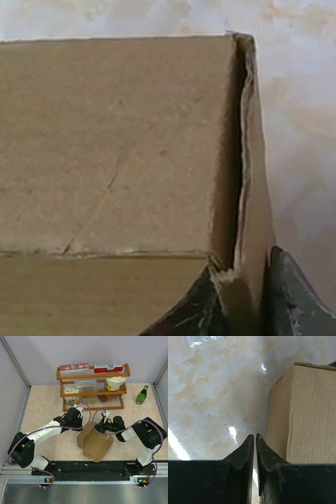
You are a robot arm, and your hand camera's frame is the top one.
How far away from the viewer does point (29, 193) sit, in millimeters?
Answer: 105
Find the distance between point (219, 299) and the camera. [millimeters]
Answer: 111
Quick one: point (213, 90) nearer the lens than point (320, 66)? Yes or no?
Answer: yes
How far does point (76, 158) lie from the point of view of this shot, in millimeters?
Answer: 108
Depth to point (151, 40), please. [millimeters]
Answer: 121
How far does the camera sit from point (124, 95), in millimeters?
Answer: 114
